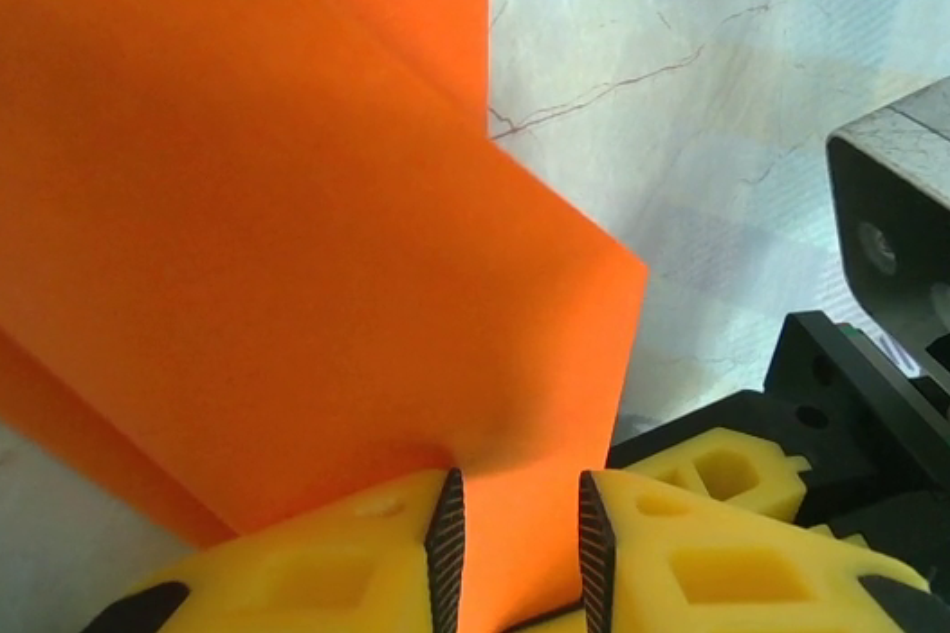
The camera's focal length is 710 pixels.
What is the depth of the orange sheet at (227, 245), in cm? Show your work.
Real span ~ 4.7 cm
Opposite edges: (61, 454), (385, 47)
Span in the image = sqrt((385 - 61)**2 + (454 - 47)**2) = 520 px
Depth = focal length * real span / span in the image = 710 * 4.7 / 520 = 6.4 cm
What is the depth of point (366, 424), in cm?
8.3
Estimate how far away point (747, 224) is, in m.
0.206
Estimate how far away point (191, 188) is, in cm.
6.1
